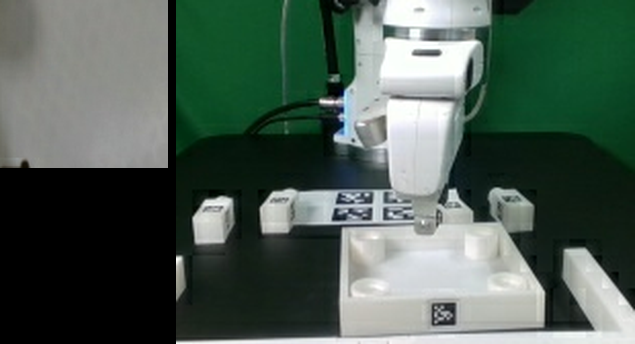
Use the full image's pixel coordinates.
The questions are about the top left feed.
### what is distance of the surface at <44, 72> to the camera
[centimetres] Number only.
14.2

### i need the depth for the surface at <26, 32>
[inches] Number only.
5.4

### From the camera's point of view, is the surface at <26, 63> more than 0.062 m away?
Yep

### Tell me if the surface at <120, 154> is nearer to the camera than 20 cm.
Yep

